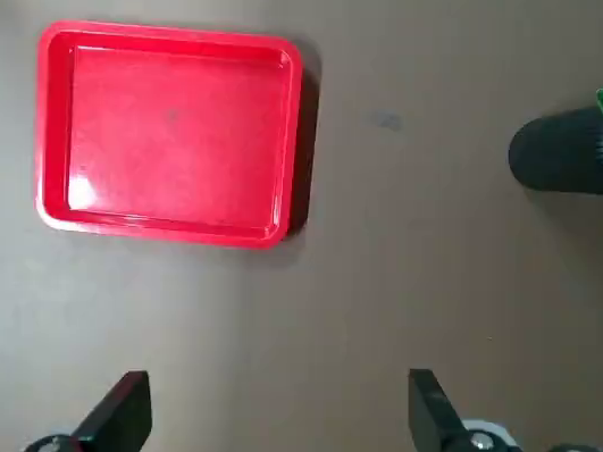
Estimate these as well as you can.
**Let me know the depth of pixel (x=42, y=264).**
About 24.0 inches

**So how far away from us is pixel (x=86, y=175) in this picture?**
About 23.3 inches

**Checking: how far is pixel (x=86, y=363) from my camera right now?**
About 24.6 inches

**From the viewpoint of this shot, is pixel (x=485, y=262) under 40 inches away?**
Yes

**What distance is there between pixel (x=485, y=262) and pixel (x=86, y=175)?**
About 21.6 inches

